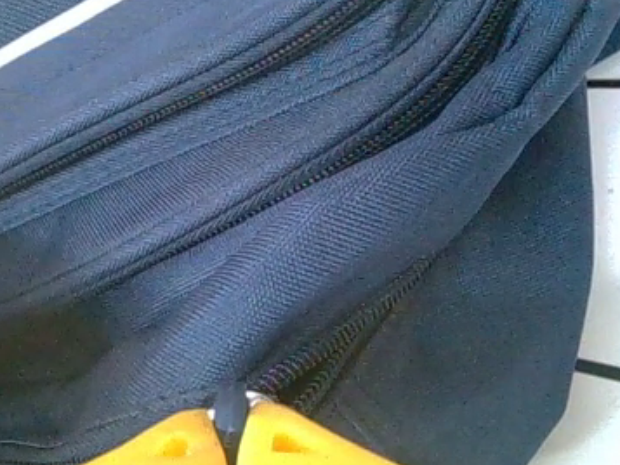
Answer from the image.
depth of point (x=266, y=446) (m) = 0.081
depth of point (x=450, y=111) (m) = 0.153
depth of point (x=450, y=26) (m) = 0.155
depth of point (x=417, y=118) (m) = 0.155
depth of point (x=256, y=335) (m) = 0.138
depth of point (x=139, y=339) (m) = 0.155
